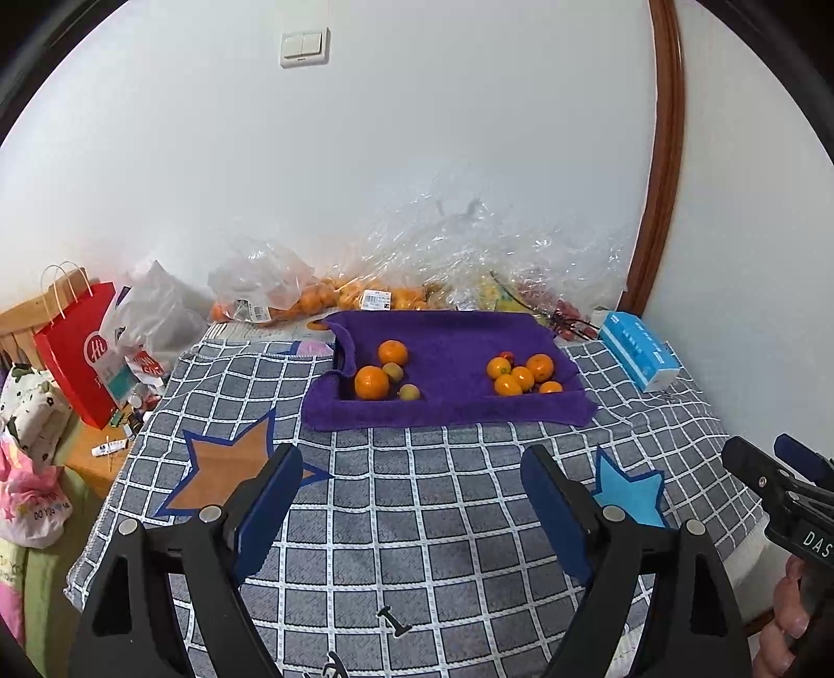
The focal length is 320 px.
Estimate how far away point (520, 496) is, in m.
0.299
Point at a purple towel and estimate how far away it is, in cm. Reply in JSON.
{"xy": [450, 347], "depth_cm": 49.6}
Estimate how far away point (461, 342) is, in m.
0.507
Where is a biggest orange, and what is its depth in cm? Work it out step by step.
Location: (371, 382)
Endpoints: (354, 383), (389, 383)
Apparent size = 389 - 354 = 35 px
Physical size ≈ 4.1 cm
Distance = focal length * physical size / apparent size = 320 * 4.1 / 35 = 37.5 cm
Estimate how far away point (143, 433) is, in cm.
29.4
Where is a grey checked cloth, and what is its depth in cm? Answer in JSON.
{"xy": [424, 523], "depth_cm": 26.6}
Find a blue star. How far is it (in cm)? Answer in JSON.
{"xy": [638, 495], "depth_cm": 28.2}
